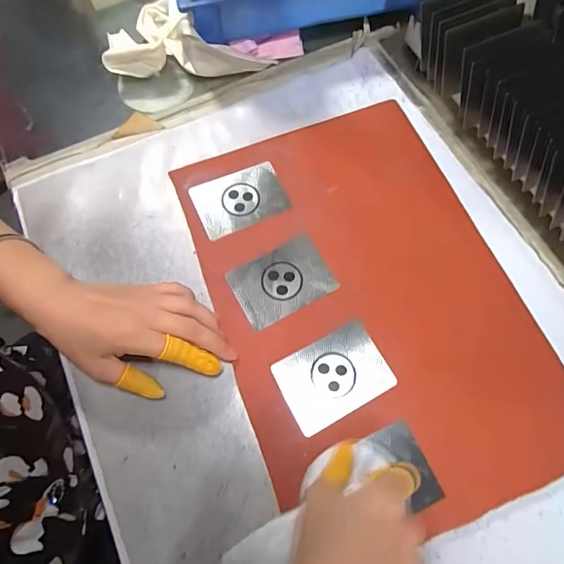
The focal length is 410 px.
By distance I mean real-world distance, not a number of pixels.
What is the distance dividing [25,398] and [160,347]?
0.300 ft

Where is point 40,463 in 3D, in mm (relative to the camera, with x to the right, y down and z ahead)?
(-140, 106, 239)

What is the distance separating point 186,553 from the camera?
0.31 meters

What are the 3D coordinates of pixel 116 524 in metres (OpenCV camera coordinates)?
(-0.127, 0.186, 0.316)

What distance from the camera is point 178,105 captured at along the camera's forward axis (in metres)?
0.48

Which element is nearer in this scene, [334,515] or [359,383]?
[334,515]

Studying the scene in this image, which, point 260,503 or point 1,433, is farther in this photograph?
point 260,503

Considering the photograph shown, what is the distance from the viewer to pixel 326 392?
1.122ft

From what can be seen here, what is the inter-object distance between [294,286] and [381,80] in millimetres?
281

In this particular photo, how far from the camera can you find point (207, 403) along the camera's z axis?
0.35 m

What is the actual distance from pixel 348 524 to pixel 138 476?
0.572 ft

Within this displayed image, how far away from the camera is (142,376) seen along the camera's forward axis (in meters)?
0.33

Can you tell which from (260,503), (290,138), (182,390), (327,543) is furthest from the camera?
(290,138)

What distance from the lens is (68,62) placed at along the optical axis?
493mm

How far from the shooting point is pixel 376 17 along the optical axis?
1.618ft

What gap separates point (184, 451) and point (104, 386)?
8.9 cm

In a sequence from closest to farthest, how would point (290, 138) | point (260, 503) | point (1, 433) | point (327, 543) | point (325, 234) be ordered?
point (1, 433)
point (327, 543)
point (260, 503)
point (325, 234)
point (290, 138)

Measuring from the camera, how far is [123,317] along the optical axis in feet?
1.02

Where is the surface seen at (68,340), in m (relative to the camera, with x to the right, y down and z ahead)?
(-0.163, 0.044, 0.312)

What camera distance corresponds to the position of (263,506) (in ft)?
1.03

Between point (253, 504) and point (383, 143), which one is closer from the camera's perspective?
point (253, 504)

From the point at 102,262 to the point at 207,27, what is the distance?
27.5 cm

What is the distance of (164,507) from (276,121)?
0.39 meters
